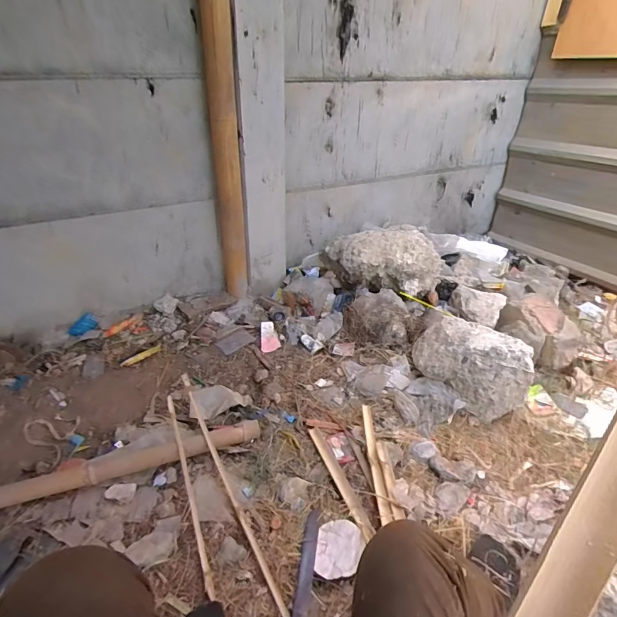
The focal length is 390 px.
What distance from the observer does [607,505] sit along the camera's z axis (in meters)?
0.22

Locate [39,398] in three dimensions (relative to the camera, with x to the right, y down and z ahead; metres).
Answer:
(-0.775, 0.259, 1.130)

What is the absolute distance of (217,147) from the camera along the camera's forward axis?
4.337ft

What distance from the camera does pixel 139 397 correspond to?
1197 mm

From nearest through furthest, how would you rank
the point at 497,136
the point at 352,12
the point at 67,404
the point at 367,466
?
the point at 367,466, the point at 67,404, the point at 352,12, the point at 497,136

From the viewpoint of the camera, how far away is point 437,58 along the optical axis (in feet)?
5.17

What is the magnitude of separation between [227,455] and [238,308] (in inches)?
27.36

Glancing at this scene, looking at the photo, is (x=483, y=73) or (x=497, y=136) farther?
(x=497, y=136)

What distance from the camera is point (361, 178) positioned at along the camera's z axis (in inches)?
67.73

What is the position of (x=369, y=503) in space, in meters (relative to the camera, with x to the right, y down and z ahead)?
(0.145, 0.468, 0.941)

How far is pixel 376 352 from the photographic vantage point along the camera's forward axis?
1373 mm

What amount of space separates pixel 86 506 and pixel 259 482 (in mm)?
389

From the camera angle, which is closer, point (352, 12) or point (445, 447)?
point (445, 447)

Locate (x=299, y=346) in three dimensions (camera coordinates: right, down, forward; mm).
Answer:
(-33, 138, 1424)

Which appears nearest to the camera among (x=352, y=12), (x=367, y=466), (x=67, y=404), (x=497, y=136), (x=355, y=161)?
(x=367, y=466)

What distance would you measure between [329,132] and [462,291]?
2.644 feet

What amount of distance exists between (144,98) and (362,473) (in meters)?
1.23

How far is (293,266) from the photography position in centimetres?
173.6

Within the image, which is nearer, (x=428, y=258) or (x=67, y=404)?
(x=67, y=404)

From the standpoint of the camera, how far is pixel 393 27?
4.697 ft

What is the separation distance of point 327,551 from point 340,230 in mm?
1313

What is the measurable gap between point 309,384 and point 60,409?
2.362ft

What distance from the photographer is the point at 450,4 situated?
1.47 m
